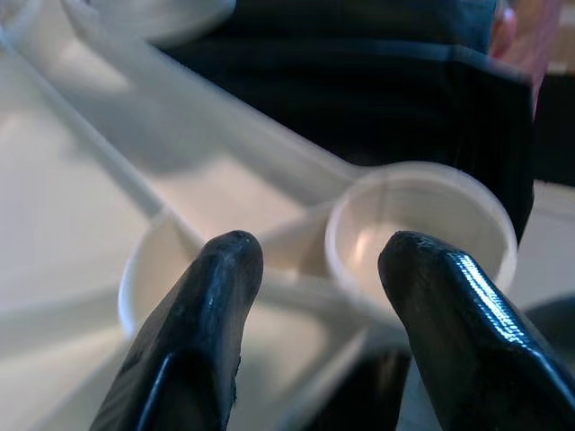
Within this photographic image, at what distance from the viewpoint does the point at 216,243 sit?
0.087 metres

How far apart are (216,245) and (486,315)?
0.057m

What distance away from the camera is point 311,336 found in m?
0.124

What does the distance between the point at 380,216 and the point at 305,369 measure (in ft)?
0.204

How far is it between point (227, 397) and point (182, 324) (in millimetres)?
18

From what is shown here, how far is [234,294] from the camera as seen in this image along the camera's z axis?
0.244ft

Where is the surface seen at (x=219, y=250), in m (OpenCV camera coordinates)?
(-0.016, 0.008, 0.082)

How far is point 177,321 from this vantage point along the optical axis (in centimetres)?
6.1

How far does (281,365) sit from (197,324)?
68 mm

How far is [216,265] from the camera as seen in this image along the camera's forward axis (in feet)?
0.250

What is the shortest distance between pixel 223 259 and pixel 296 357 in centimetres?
5.9

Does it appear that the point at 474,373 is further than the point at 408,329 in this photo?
No

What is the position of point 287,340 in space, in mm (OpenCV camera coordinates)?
(-2, 43, 124)

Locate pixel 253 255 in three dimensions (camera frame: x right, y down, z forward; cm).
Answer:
(-0.9, 1.1, 9.2)

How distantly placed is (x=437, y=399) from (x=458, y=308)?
18 mm

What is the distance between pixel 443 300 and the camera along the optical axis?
0.071m

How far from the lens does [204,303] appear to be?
65 millimetres

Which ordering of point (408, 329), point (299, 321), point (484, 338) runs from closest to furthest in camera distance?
point (484, 338) → point (408, 329) → point (299, 321)

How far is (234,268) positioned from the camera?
79 millimetres

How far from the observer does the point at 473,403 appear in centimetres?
6.1

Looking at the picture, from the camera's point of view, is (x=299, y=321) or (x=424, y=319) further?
(x=299, y=321)

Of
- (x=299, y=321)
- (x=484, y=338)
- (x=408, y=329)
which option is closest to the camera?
(x=484, y=338)

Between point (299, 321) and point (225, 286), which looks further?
point (299, 321)
